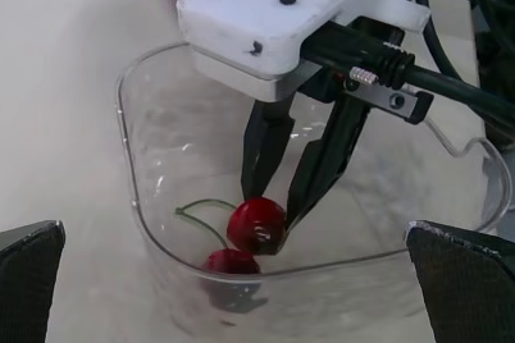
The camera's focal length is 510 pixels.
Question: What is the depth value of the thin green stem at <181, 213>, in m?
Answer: 0.281 m

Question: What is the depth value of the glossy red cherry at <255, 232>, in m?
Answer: 0.246 m

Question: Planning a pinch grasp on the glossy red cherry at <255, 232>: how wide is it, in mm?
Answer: 28 mm

